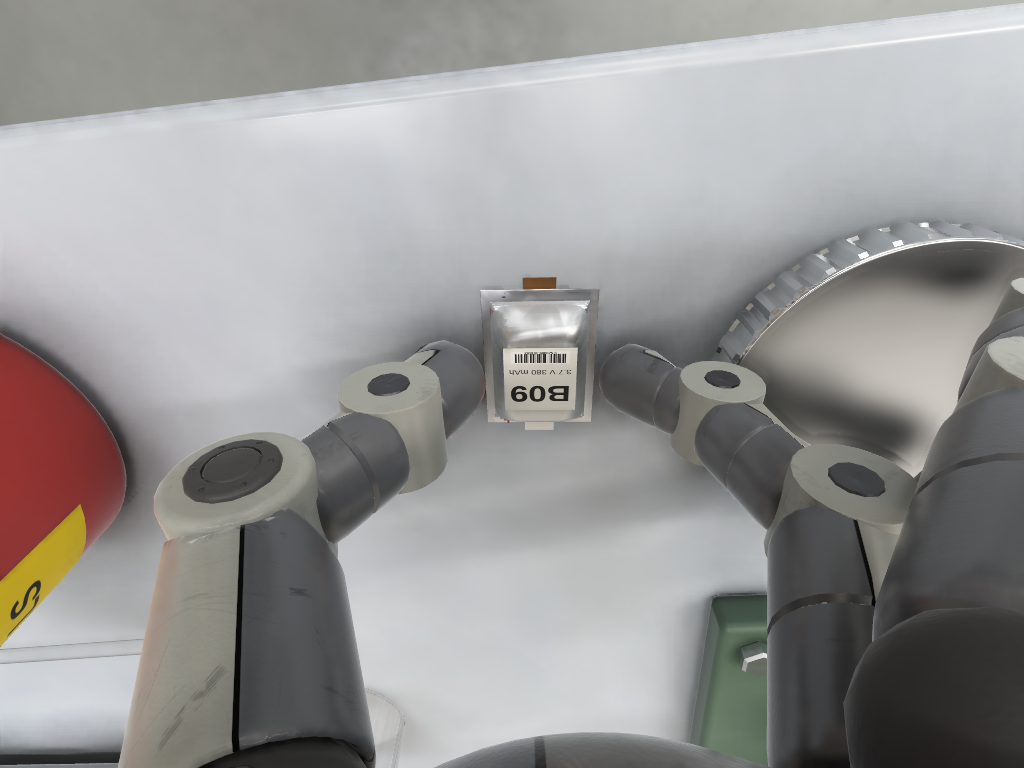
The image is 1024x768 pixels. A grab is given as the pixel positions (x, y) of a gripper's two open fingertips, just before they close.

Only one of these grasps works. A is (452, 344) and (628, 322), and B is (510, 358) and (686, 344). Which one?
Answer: A

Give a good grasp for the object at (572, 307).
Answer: [[457, 361], [619, 361]]

